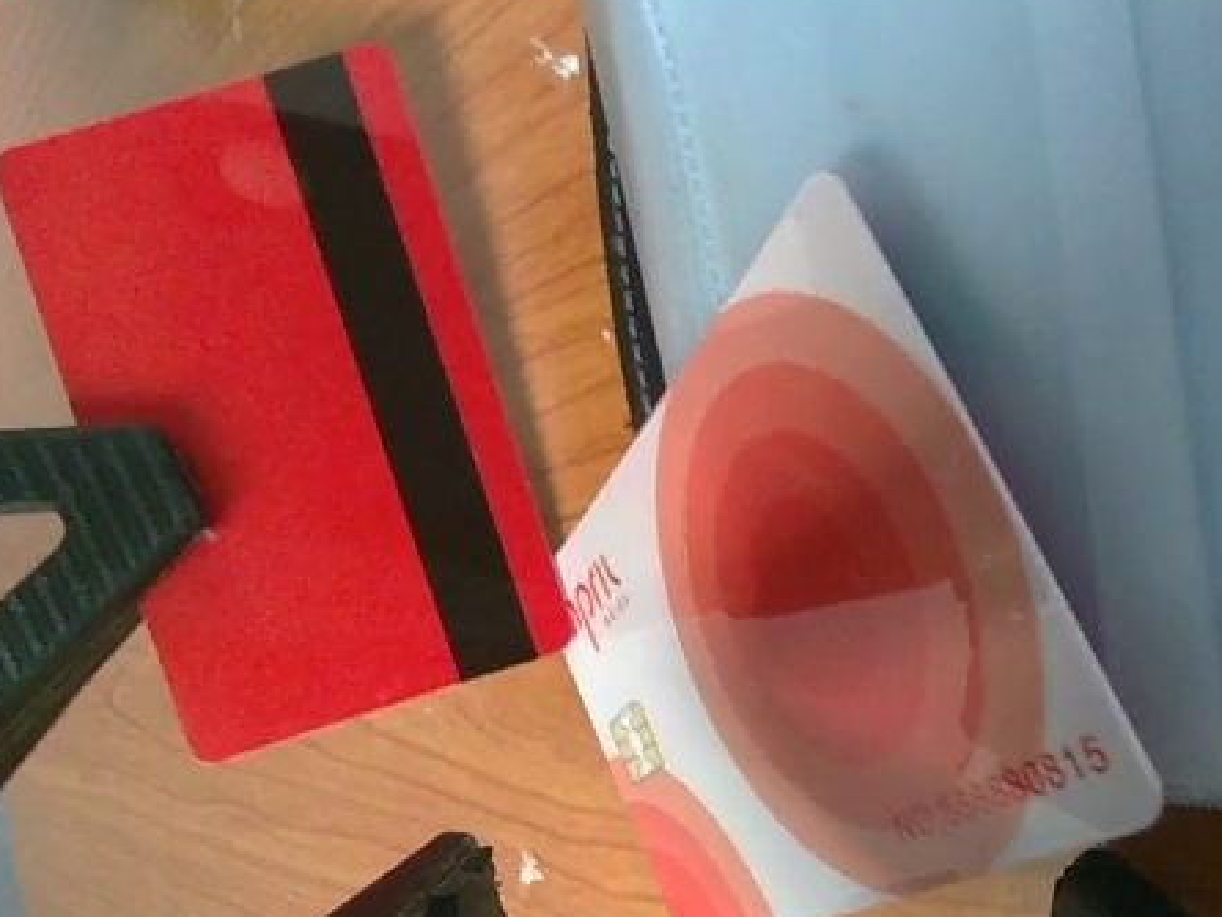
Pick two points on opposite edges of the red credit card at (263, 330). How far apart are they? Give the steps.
Real size ≈ 8.3 cm
Opposite edges: (188, 101), (386, 703)
Size in the image = √((386 - 188)² + (703 - 101)²) = 634 px
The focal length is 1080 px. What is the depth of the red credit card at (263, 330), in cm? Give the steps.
Depth = focal length · real size / size in the image = 1080 · 8.3 / 634 = 14.1 cm
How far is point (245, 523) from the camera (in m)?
0.14
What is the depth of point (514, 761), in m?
0.16
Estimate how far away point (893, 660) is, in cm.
9.1
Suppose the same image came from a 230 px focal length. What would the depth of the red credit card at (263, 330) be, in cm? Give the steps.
Depth = focal length · real size / size in the image = 230 · 8.3 / 634 = 3.0 cm
